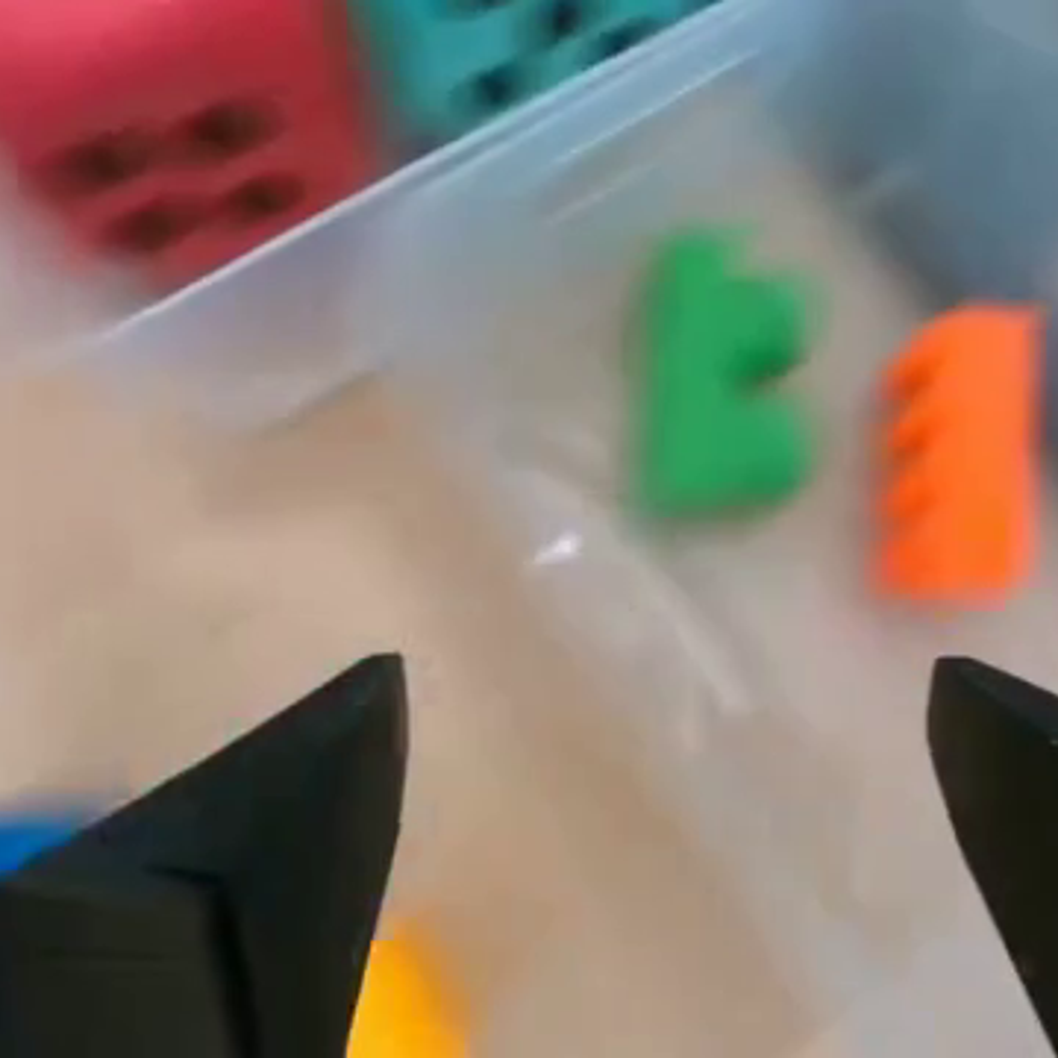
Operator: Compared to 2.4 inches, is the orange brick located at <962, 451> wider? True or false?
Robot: False
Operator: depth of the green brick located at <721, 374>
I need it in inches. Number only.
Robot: 9.4
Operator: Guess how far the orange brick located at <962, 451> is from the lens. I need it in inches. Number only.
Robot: 9.3
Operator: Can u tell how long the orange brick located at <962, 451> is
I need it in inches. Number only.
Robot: 2.9
